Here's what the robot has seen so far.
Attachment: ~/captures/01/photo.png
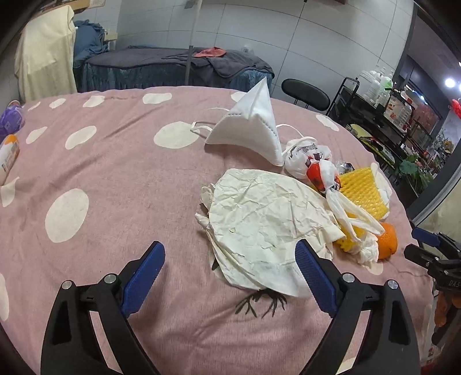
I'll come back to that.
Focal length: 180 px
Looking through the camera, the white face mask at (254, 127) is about 18 cm away.
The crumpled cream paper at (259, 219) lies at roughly 15 cm from the camera.
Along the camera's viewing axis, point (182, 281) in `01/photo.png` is 11 cm out.
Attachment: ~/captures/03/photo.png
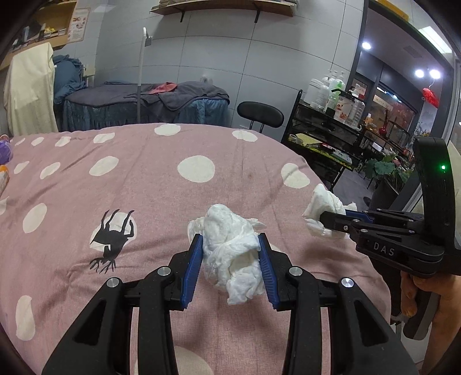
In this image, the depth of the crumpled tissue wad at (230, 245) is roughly 11 cm.
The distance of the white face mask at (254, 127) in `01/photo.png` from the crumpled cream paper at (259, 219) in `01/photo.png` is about 10 cm.
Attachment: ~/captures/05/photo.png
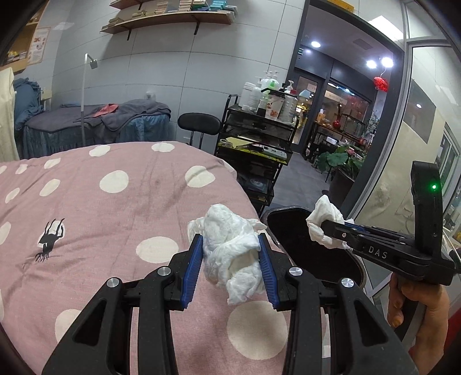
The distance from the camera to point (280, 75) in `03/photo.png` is 100 cm.
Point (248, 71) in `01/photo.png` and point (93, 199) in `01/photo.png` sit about 79 cm from each other.
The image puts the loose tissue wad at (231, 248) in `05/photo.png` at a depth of 11 cm.
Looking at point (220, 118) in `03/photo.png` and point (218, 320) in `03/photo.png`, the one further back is point (220, 118) in `03/photo.png`.
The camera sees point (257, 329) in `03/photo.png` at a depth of 12 cm.
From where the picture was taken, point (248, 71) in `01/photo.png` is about 66 cm away.
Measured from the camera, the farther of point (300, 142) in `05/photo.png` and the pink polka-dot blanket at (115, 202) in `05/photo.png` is point (300, 142) in `05/photo.png`.
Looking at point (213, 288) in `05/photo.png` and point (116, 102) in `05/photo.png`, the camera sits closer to point (213, 288) in `05/photo.png`.
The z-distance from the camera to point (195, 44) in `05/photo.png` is 95 cm.
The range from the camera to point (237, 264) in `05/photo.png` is 11 cm.
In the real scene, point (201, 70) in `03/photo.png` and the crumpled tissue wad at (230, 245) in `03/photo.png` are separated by 151 cm, point to point.
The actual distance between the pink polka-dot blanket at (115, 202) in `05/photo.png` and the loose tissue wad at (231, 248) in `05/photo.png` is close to 29 cm.
